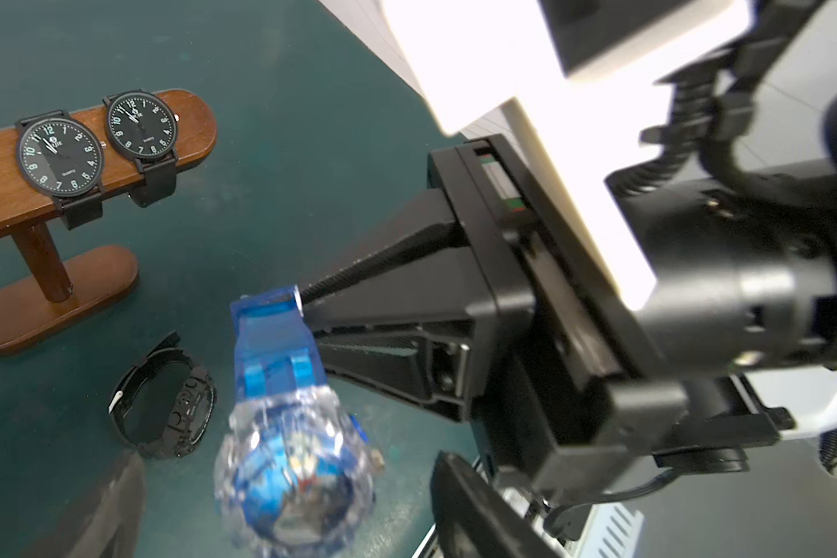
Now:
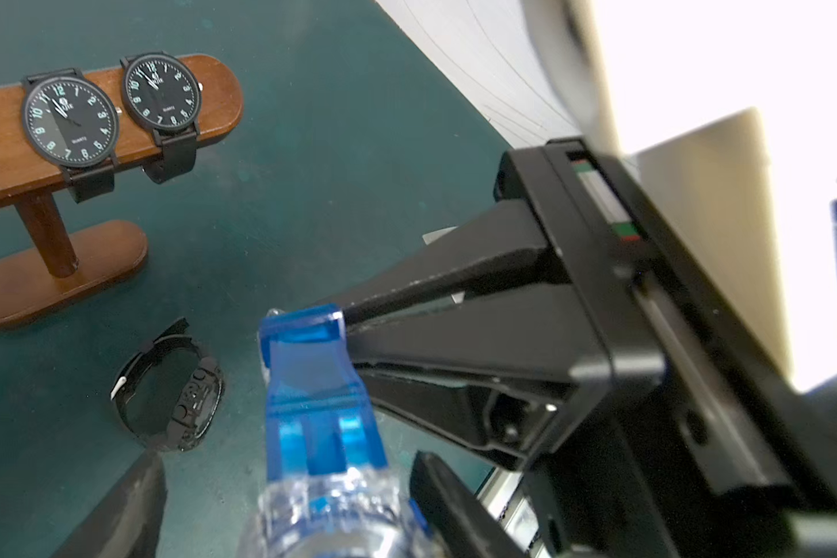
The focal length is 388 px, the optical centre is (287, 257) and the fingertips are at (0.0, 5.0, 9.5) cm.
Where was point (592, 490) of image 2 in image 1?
[511, 420]
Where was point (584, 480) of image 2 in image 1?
[505, 413]
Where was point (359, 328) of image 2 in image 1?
[315, 303]
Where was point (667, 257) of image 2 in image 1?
[544, 221]
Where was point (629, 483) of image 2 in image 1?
[527, 401]
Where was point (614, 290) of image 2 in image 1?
[502, 248]
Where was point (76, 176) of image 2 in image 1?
[67, 205]
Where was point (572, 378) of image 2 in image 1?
[468, 315]
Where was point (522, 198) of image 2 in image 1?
[439, 187]
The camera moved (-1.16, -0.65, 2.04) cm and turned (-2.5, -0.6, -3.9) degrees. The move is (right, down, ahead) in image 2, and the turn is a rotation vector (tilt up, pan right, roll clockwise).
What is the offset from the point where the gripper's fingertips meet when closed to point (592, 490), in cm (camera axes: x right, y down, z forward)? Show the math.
Same point in image 1: (511, 420)
Lens distortion: small
Without the rotation = (511, 420) rotated by (2.5, 0.6, 3.9) degrees = (501, 416)
Parallax in x = 501 − 592 = -91 px
Pixels from centre = 501 − 287 = 214 px
Depth = (focal length × move right − pixels from centre × move ahead) / parallax = (388 × (-1.16) − 214 × 2.04) / (-91) = (-450.08 − 436.56) / (-91) = -886.64 / (-91) = 9.7 cm
Right of the camera ≈ 7.7 cm
Down from the camera ≈ 5.5 cm
From the fingertips = (right, down, depth) − fingertips = (7.7, 5.5, 9.7) − (0.0, 5.0, 9.5) = (7.7, 0.5, 0.2) cm
Between the fingers? no
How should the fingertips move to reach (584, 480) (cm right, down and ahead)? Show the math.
Same point in image 1: (505, 413)
Lens distortion: small
Without the rotation = (505, 413) rotated by (2.5, 0.6, 3.9) degrees = (496, 409)
Parallax in x = 496 − 584 = -88 px
Pixels from centre = 496 − 287 = 209 px
Depth = (focal length × move right − pixels from centre × move ahead) / parallax = (388 × (-1.16) − 209 × 2.04) / (-88) = (-450.08 − 426.36) / (-88) = -876.44 / (-88) = 10.0 cm
Right of the camera ≈ 7.7 cm
Down from the camera ≈ 5.4 cm
From the fingertips = (right, down, depth) − fingertips = (7.7, 5.4, 10.0) − (0.0, 5.0, 9.5) = (7.7, 0.4, 0.5) cm
Between the fingers? no
